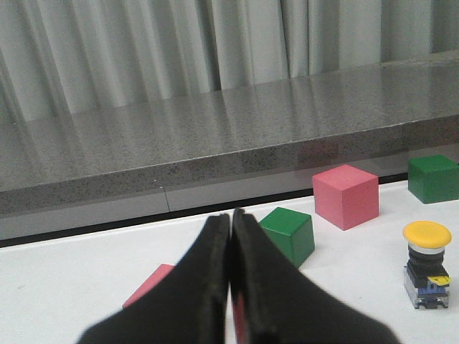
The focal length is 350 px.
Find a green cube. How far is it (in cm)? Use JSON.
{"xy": [287, 227], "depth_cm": 40.5}
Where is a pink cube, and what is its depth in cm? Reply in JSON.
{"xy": [346, 196], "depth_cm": 45.2}
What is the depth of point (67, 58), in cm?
110.1
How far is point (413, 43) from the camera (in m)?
1.159
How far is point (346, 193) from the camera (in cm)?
45.0
